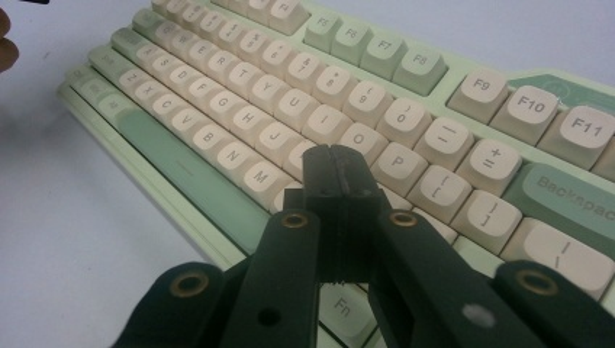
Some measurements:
**Point (x=398, y=47) and point (x=422, y=18): how much farther off is the second one?**
0.064 metres.

**In this image, which is closer: point (x=87, y=176) or point (x=325, y=86)?**
Point (x=325, y=86).

**What's the z-distance of point (x=324, y=181) from the camera?**
0.086 metres.

**Note to self: check how much farther point (x=547, y=31) is from the camera than point (x=483, y=299).**
0.132 metres.

**Checking: how far is point (x=324, y=181) from point (x=87, y=176)?**
0.177 metres.

